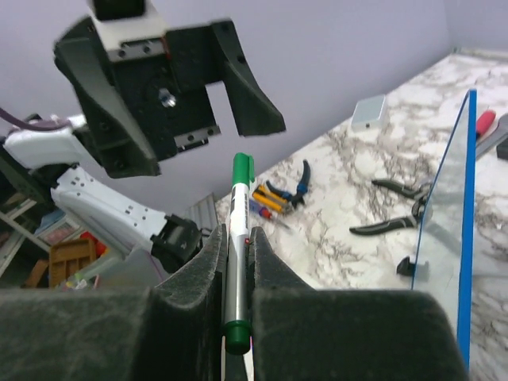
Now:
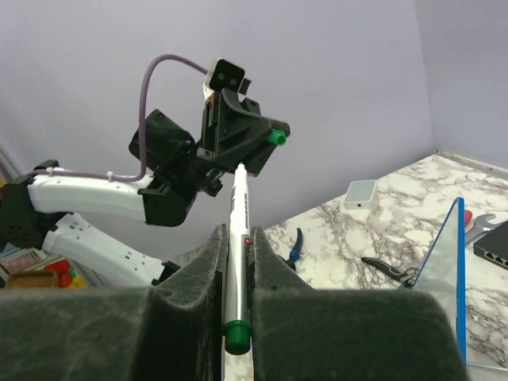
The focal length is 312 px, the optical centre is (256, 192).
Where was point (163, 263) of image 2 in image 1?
[166, 217]
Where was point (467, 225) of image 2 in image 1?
[489, 128]
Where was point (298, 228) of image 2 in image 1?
[304, 161]
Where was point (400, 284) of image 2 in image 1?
[414, 202]
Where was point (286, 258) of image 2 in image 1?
[294, 193]
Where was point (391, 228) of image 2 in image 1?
[404, 144]
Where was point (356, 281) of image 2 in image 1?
[368, 205]
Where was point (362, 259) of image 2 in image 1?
[373, 182]
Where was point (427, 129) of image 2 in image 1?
[441, 26]
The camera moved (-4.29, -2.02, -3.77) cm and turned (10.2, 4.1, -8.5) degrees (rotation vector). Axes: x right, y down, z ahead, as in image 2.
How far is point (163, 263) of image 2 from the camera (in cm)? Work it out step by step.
In image 1: (166, 217)
Lens distortion: small
With the camera's turn undone = (166, 217) rotated by (-10.2, -4.1, 8.5) degrees = (131, 259)
Shift in x = 131 - 163 = -32 px
Pixels from centre = 131 - 256 = -125 px
Depth = (focal length * move right - pixels from centre * move ahead) / shift = (312 * (-4.29) - (-125) * (-3.77)) / (-32) = (-1338.48 - 471.25) / (-32) = -1809.73 / (-32) = 56.6 cm
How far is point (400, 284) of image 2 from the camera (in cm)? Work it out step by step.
In image 1: (414, 202)
Lens distortion: small
With the camera's turn undone = (414, 202) rotated by (-10.2, -4.1, 8.5) degrees = (384, 279)
Shift in x = 384 - 400 = -16 px
Pixels from centre = 384 - 256 = 128 px
Depth = (focal length * move right - pixels from centre * move ahead) / shift = (312 * (-4.29) - 128 * (-3.77)) / (-16) = (-1338.48 - (-482.56)) / (-16) = -855.92 / (-16) = 53.5 cm
